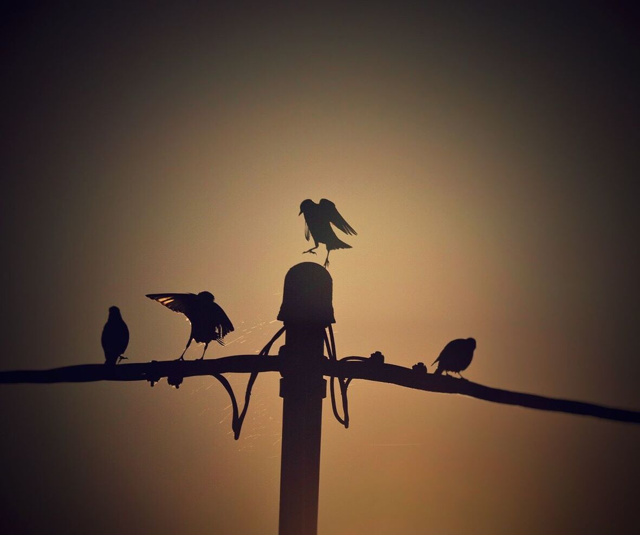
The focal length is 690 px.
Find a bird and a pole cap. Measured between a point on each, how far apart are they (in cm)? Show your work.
Bird: pixel (198, 316), depth ≈ 222.8 cm
Pole cap: pixel (307, 295), depth ≈ 190.7 cm
Difference in the image plane ≈ 36.5 cm
Depth difference = 222.8 - 190.7 = 32.1 cm
Distance = sqrt(difference in the image plane^2 + depth difference^2) = sqrt(36.5^2 + 32.1^2) = 48.6 cm
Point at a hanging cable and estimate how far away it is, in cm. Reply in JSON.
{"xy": [250, 385], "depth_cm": 190.9}
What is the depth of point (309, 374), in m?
1.827
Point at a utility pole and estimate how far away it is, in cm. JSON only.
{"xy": [302, 394], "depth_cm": 181.8}
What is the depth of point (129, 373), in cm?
185.2
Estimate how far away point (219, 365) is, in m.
1.850
